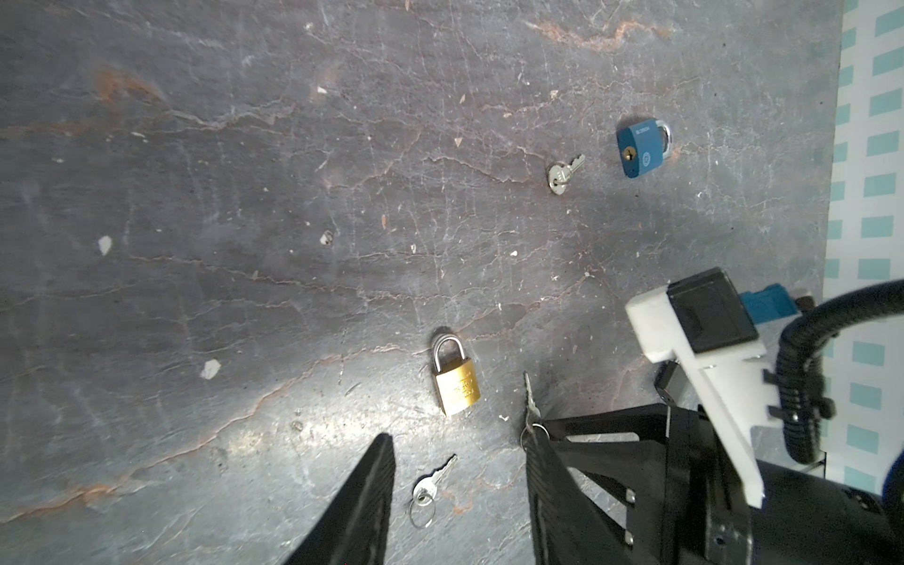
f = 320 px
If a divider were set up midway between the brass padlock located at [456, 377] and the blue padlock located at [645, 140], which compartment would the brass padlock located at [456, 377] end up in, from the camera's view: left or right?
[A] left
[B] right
[A]
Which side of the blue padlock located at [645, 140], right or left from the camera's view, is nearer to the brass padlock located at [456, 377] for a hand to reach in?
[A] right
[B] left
[B]
